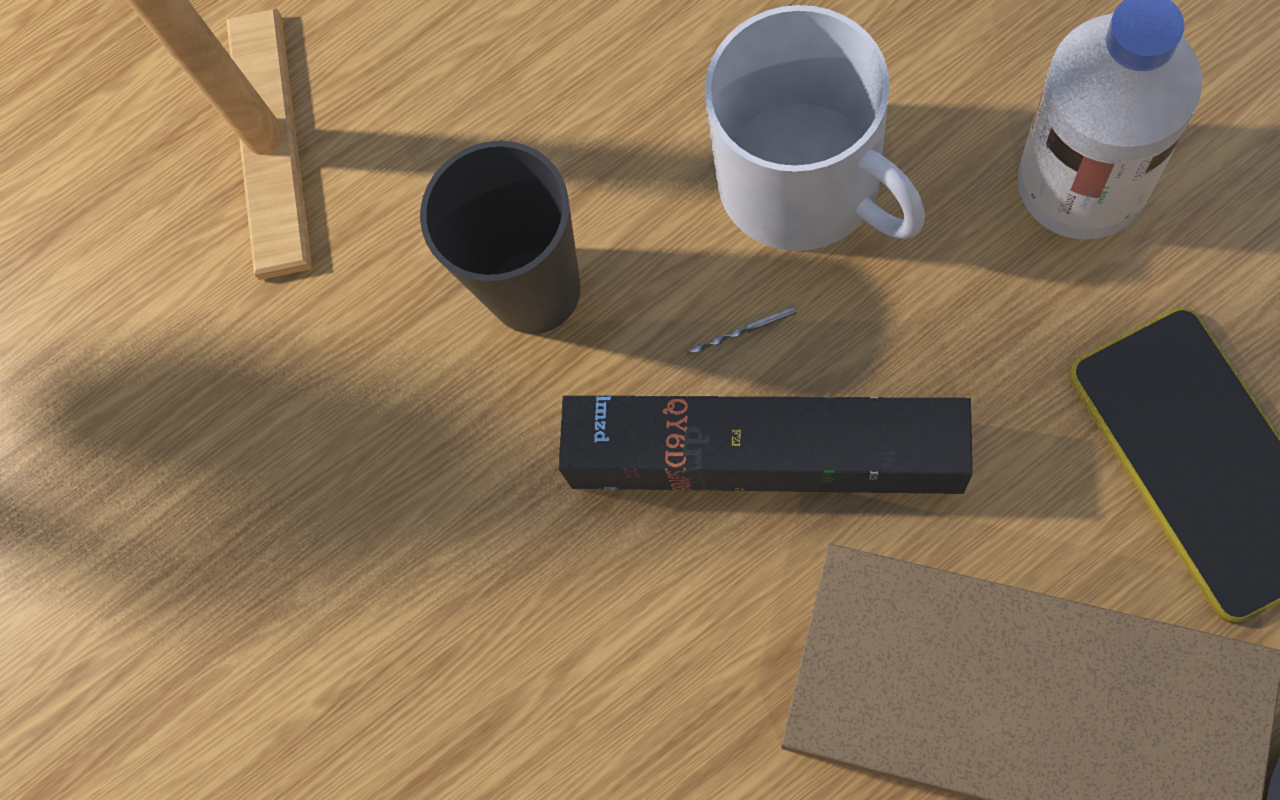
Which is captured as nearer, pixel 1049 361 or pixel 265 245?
pixel 1049 361

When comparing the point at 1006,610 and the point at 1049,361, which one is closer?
the point at 1006,610

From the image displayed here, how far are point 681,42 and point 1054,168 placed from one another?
0.743 feet

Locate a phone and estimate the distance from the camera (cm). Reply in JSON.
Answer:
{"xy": [1194, 454], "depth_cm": 73.1}

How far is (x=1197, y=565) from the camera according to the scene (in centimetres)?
71.6

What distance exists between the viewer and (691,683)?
0.735m

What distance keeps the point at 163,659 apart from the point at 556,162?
1.096 feet

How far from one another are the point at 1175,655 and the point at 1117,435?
0.375 ft

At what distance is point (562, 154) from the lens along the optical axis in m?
0.822

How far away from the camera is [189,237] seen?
0.833 m

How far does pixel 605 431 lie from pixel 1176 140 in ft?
0.979

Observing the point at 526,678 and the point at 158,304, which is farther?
the point at 158,304

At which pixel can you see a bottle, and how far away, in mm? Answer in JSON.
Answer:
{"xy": [1109, 119], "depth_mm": 665}

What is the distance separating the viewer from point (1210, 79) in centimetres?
79.3

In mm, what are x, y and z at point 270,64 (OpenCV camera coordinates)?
(-208, -189, 845)

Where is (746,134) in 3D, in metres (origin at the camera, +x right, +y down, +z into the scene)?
(0.058, -0.143, 0.809)

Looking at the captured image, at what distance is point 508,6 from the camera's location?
0.852m

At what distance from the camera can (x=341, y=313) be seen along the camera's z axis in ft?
2.659

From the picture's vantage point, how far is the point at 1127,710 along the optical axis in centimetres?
67.6
